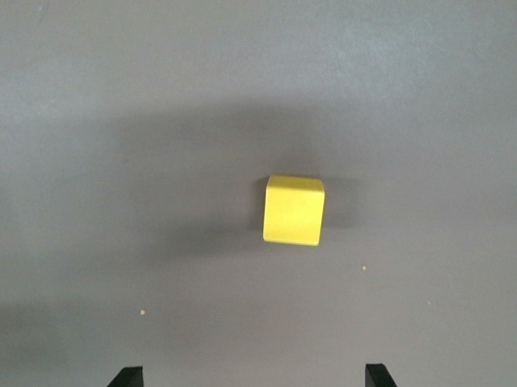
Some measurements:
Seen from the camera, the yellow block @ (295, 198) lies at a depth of 12.7 inches.
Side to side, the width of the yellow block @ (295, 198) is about 1.9 inches.
